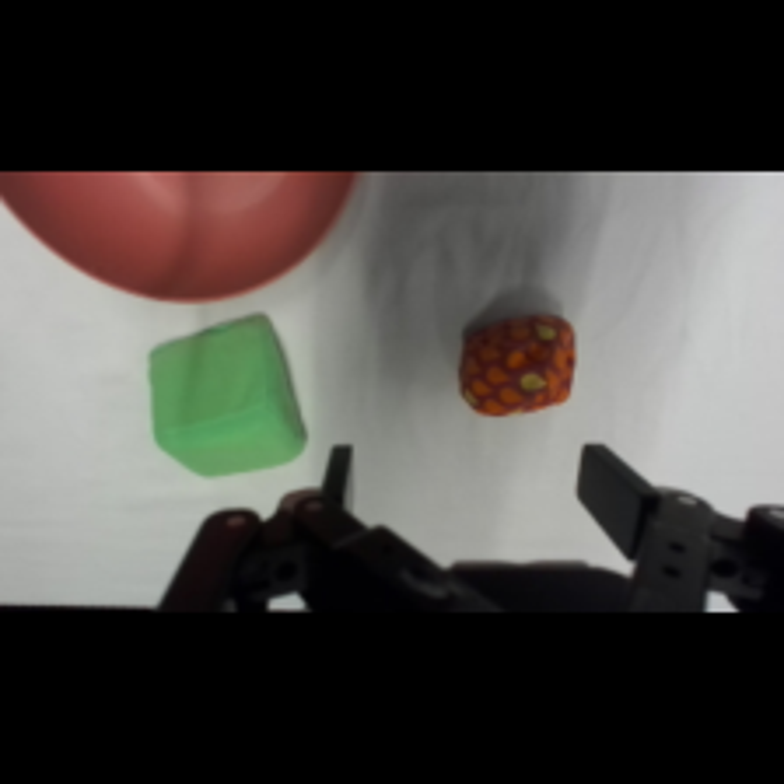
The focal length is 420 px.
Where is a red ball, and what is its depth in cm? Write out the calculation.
Position in the image: (519, 365)
Opposite edges: (460, 365), (572, 365)
Apparent span = 572 - 460 = 112 px
Real span ≈ 6.3 cm
Depth = focal length * real span / apparent span = 420 * 6.3 / 112 = 23.6 cm
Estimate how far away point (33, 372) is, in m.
0.28
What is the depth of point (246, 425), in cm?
25.0
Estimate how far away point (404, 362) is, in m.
0.28
